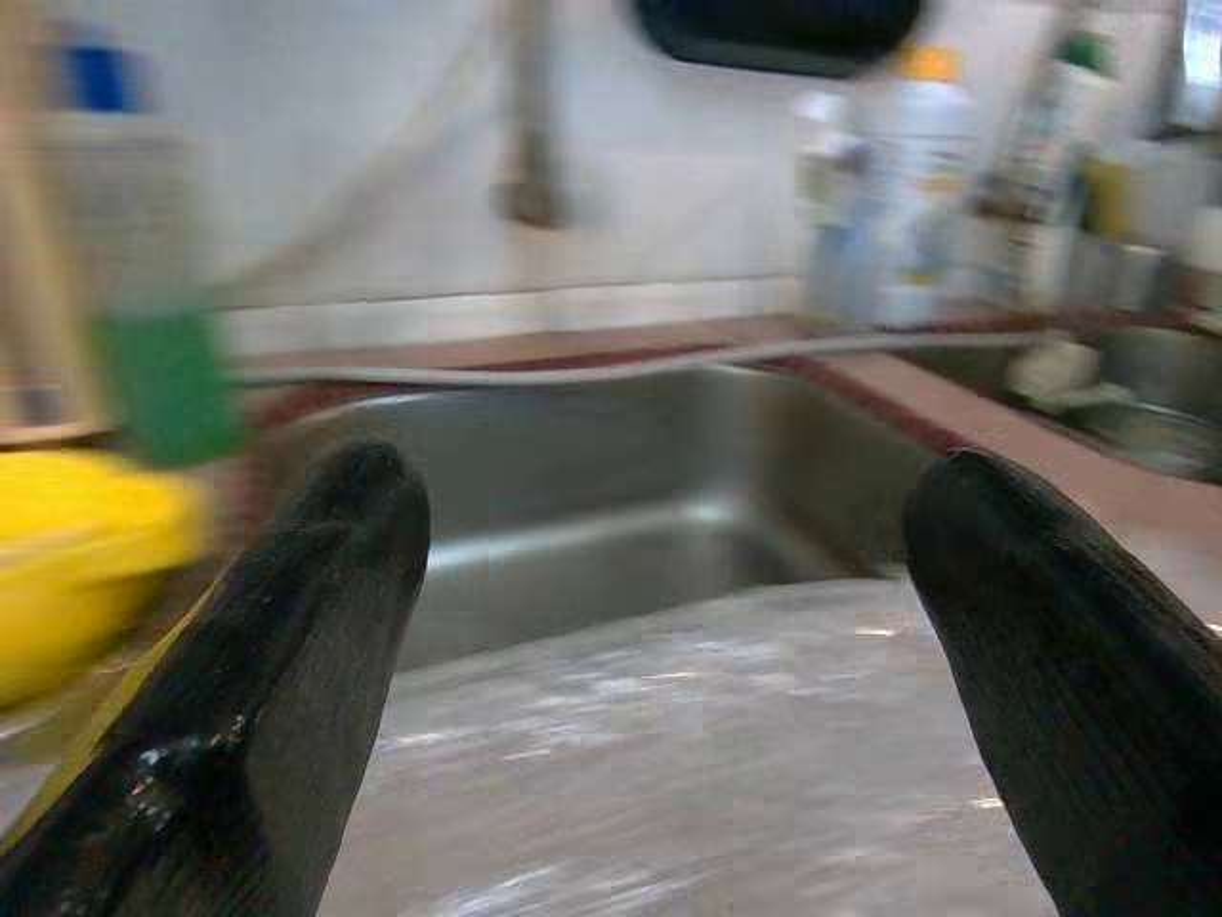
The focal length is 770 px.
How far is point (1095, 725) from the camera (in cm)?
6.7
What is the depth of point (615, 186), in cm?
62.0
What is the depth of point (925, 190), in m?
0.637
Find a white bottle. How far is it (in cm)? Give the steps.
Position in the image: (923, 128)
Edges: (916, 324), (924, 45)
Apparent size = √((924 - 916)² + (324 - 45)²) = 279 px
Real size ≈ 22.7 cm
Depth = focal length · real size / apparent size = 770 · 22.7 / 279 = 62.6 cm
